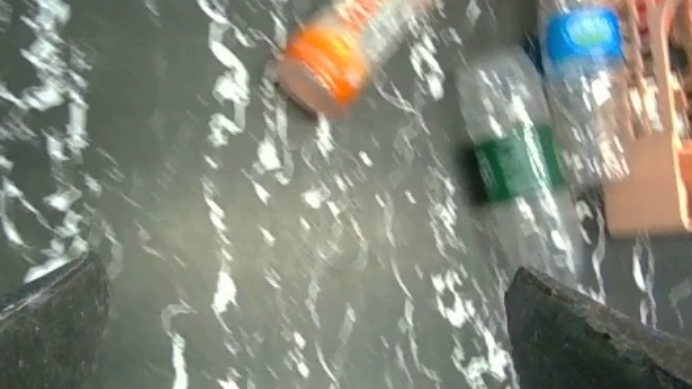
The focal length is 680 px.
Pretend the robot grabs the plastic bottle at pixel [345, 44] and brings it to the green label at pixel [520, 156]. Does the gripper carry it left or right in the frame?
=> right
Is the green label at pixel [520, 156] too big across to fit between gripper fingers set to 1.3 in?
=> yes
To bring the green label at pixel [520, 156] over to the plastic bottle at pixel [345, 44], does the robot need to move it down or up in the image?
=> up
